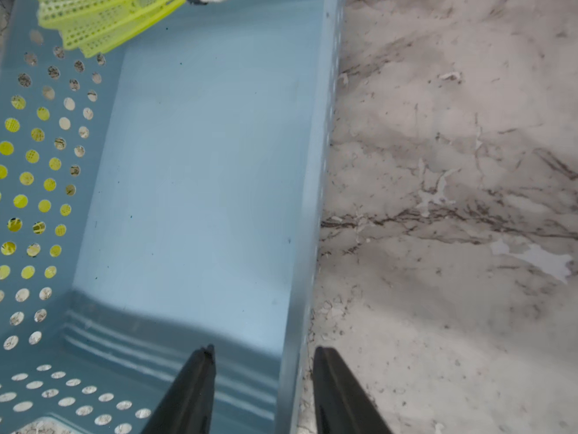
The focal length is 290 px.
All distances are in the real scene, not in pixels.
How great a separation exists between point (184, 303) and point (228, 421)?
71mm

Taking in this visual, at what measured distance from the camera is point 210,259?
0.648 ft

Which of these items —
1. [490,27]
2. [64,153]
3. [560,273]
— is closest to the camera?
[560,273]

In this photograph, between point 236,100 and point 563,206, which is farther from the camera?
point 236,100

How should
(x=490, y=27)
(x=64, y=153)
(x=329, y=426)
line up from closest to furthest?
(x=329, y=426) → (x=490, y=27) → (x=64, y=153)

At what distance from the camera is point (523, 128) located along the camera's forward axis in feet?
0.555

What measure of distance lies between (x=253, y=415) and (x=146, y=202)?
15.4 cm

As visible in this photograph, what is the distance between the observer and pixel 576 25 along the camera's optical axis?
0.170 meters

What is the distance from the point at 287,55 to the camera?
0.670 ft

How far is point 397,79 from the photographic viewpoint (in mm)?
187

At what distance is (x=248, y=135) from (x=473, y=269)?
0.151m

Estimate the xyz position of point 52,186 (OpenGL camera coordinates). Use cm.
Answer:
(-17.8, 2.1, -19.9)

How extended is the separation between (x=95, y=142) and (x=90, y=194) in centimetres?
4.1

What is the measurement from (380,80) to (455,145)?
2.26 inches

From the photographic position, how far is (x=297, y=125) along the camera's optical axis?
195 mm

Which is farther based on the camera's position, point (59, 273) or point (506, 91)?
point (59, 273)

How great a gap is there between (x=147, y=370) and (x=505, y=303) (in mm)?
218

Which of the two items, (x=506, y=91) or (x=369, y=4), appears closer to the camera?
(x=506, y=91)

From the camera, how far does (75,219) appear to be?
8.56 inches

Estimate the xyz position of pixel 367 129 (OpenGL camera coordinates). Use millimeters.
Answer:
(48, 51, -187)

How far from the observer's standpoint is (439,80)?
7.16 inches

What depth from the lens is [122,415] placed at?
0.166 metres

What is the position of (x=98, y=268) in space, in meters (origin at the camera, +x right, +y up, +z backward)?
(-0.152, -0.038, -0.217)
